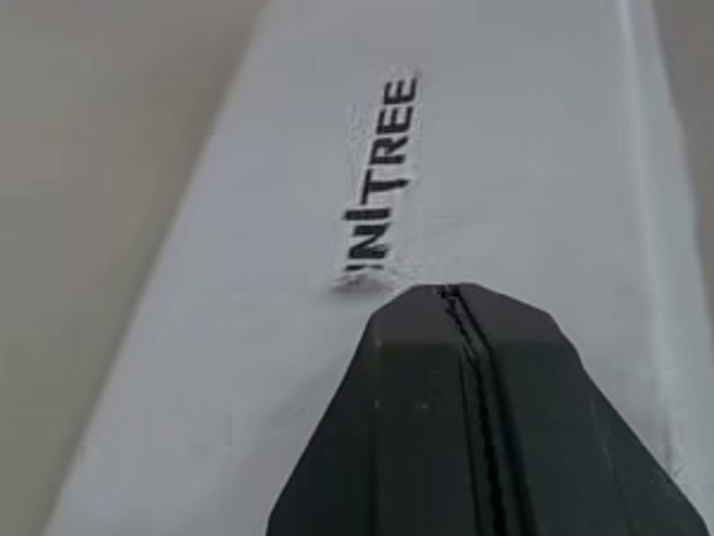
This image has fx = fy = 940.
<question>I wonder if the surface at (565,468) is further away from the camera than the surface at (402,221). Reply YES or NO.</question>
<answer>NO.</answer>
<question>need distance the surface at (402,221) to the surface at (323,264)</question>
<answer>0.5 in.</answer>
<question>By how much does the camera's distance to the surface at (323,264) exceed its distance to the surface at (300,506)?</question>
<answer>2.4 in.</answer>
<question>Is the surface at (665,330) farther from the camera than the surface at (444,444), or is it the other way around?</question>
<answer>The surface at (665,330).</answer>
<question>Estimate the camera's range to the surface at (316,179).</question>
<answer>5.6 in.</answer>
